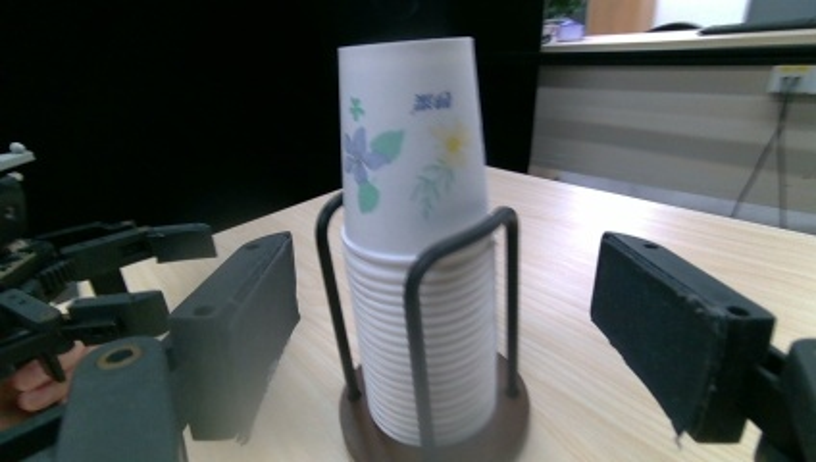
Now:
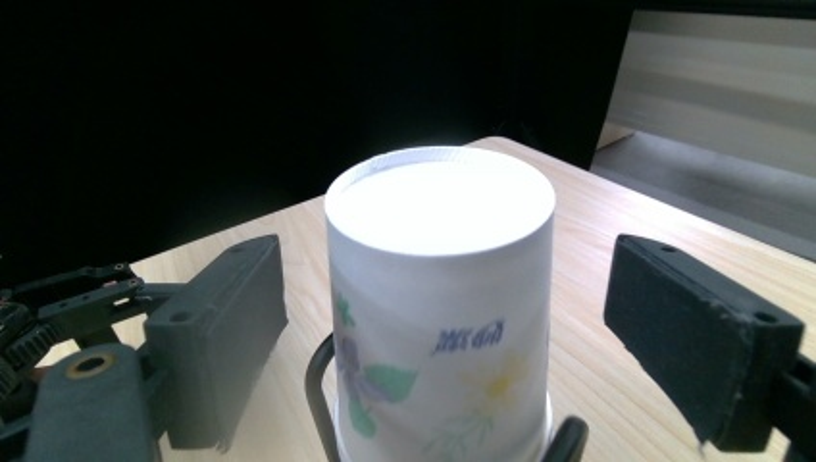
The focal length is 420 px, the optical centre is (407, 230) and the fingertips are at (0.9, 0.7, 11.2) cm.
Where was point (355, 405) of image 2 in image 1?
[364, 186]
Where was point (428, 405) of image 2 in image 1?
[412, 157]
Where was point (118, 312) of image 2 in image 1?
[129, 255]
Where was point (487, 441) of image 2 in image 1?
[451, 191]
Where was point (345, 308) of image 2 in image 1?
[356, 104]
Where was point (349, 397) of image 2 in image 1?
[358, 186]
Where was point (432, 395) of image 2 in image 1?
[414, 148]
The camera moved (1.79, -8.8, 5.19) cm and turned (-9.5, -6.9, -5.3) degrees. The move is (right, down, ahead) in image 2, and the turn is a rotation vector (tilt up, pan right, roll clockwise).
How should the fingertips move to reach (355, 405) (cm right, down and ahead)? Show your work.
Same point in image 1: (364, 186)
Lens distortion: small
With the camera's turn undone = (364, 186) rotated by (9.5, 6.9, 5.3) degrees = (422, 112)
Disparity in y = 112 - 405 = -293 px
Pixels from centre = 112 - 230 = -118 px
Depth = (focal length · move down - pixels from centre · move ahead) / disparity = (420 · (-8.8) - (-118) · 5.19) / (-293) = (-3696 - (-612.42)) / (-293) = -3083.58 / (-293) = 10.5 cm
Right of the camera = (x - centre x) · depth / focal length = (355 - 407) · 10.5 / 420 = -1.3 cm
Down from the camera = (y - centre y) · depth / focal length = (405 - 230) · 10.5 / 420 = 4.4 cm
Offset = (right, down, depth) - fingertips = (-1.3, 4.4, 10.5) - (0.9, 0.7, 11.2) = (-2.2, 3.7, -0.7) cm
Is that point where the fingertips would close? no
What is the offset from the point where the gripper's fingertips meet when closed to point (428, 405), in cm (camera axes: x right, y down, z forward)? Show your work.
Same point in image 1: (412, 157)
Lens distortion: small
With the camera's turn undone = (412, 157) rotated by (9.5, 6.9, 5.3) degrees = (475, 85)
Disparity in y = 85 - 405 = -320 px
Pixels from centre = 85 - 230 = -145 px
Depth = (focal length · move down - pixels from centre · move ahead) / disparity = (420 · (-8.8) - (-145) · 5.19) / (-320) = (-3696 - (-752.55)) / (-320) = -2943.45 / (-320) = 9.2 cm
Right of the camera = (x - centre x) · depth / focal length = (428 - 407) · 9.2 / 420 = 0.5 cm
Down from the camera = (y - centre y) · depth / focal length = (405 - 230) · 9.2 / 420 = 3.8 cm
Offset = (right, down, depth) - fingertips = (0.5, 3.8, 9.2) - (0.9, 0.7, 11.2) = (-0.4, 3.1, -2.0) cm
Is that point where the fingertips would close? no
